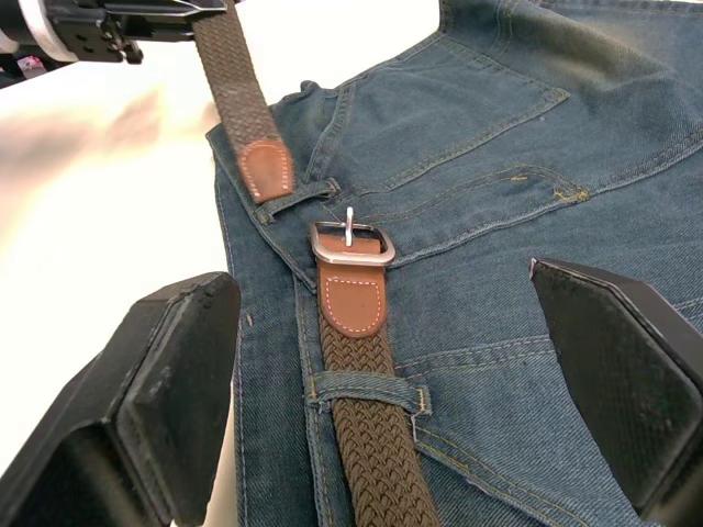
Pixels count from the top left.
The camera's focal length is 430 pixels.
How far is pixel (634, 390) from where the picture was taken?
Approximately 0.07 meters.
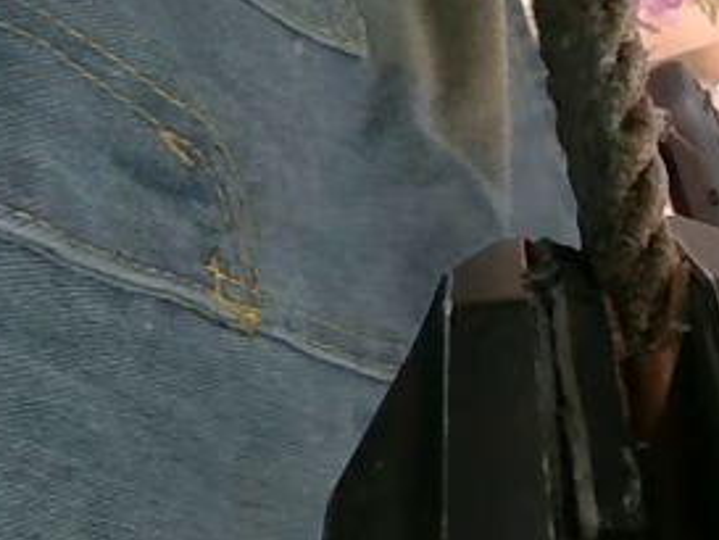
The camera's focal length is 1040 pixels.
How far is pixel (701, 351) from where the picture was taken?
Approximately 0.07 meters.
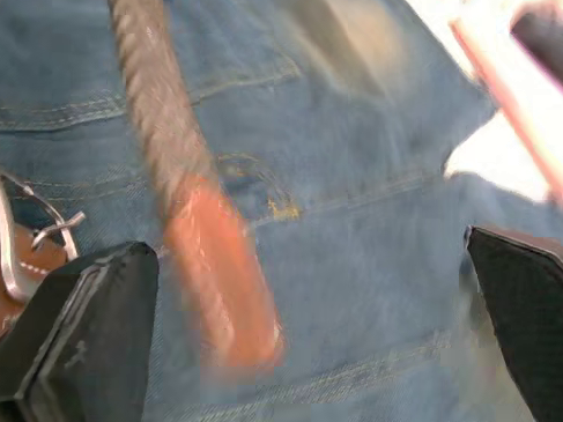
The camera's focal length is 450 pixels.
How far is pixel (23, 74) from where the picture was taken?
Approximately 0.20 meters.
